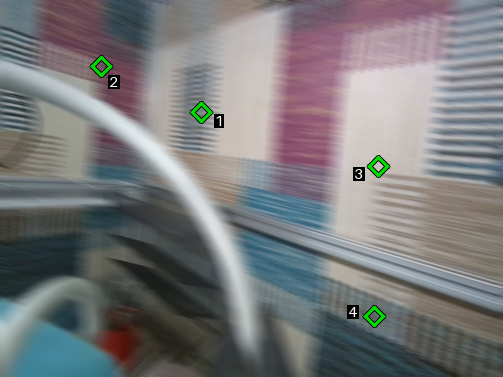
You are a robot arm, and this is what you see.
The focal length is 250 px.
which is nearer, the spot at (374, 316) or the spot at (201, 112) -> The spot at (374, 316).
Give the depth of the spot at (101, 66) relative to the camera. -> 712 mm.
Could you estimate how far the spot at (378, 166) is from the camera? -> 419 mm.
